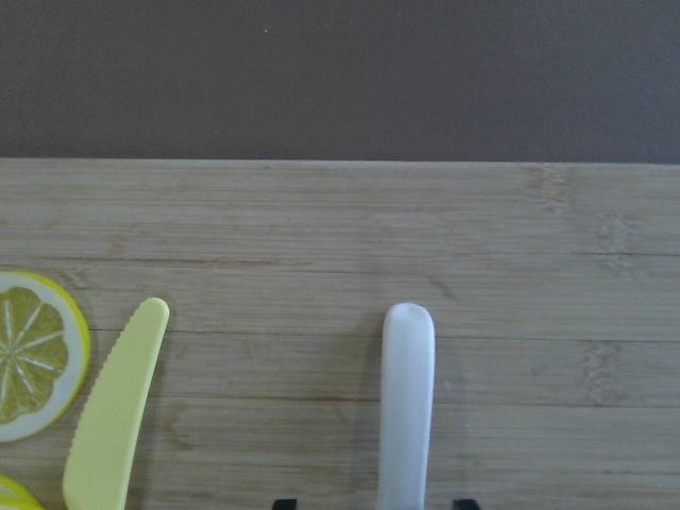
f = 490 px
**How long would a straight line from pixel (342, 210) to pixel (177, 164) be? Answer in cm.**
6.4

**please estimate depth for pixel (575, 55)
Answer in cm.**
20.0

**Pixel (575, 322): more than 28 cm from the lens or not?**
No

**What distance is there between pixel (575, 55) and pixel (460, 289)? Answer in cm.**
10.9

